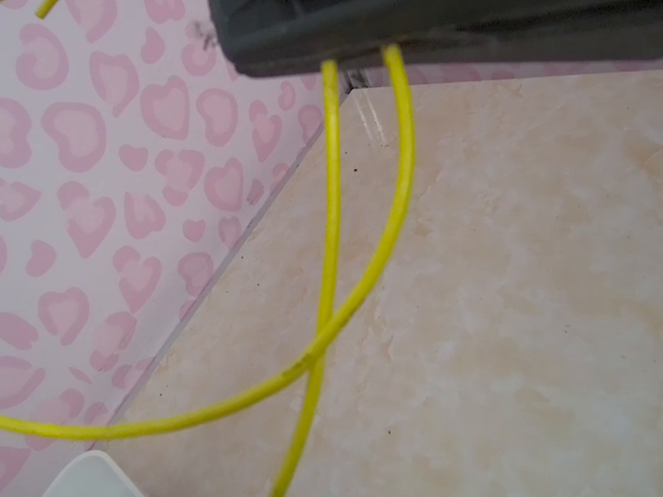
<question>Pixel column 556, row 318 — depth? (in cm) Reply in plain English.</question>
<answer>It's roughly 41.4 centimeters from the lens.</answer>
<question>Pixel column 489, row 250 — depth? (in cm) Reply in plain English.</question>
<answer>It's roughly 48.2 centimeters from the lens.</answer>
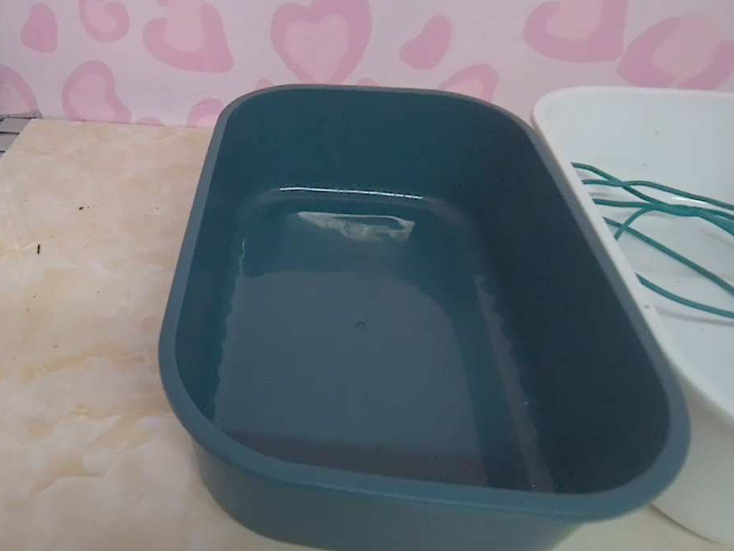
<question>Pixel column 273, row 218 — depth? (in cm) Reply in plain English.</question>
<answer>It's roughly 33.3 centimeters from the lens.</answer>
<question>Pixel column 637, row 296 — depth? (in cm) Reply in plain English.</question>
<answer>It's roughly 22.7 centimeters from the lens.</answer>
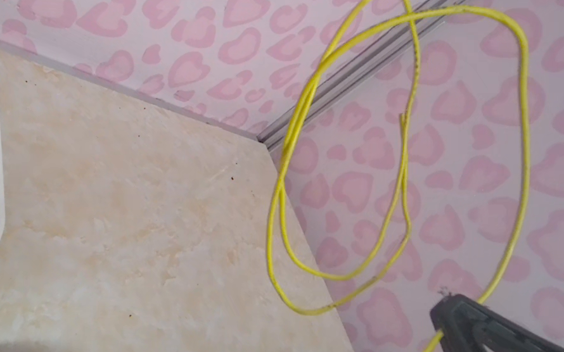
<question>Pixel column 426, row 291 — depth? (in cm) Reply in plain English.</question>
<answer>It's roughly 79.1 centimeters from the lens.</answer>
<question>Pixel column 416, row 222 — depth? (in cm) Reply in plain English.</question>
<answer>It's roughly 81.3 centimeters from the lens.</answer>
